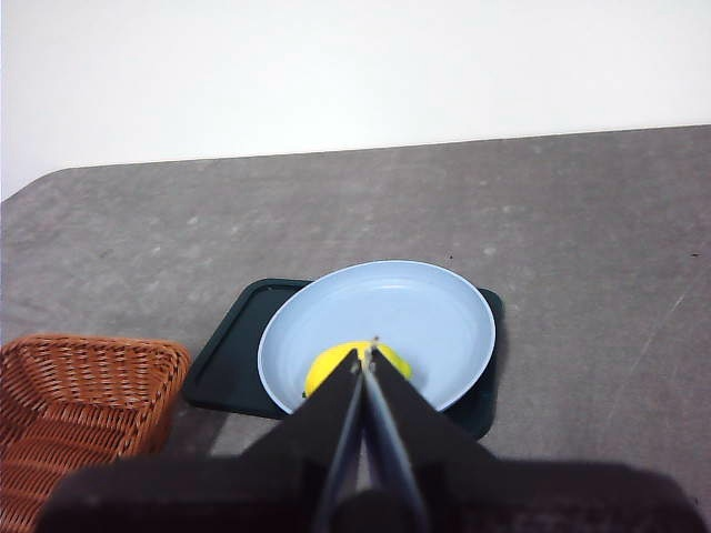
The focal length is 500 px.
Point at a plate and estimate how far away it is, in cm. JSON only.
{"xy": [423, 310], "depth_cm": 46.4}
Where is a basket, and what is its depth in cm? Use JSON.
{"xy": [87, 400], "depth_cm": 45.1}
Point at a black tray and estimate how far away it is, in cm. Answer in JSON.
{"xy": [223, 382], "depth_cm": 44.9}
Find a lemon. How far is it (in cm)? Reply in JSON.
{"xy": [327, 358], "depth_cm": 37.2}
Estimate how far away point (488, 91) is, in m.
0.72
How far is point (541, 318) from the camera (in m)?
0.45
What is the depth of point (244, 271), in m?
0.59
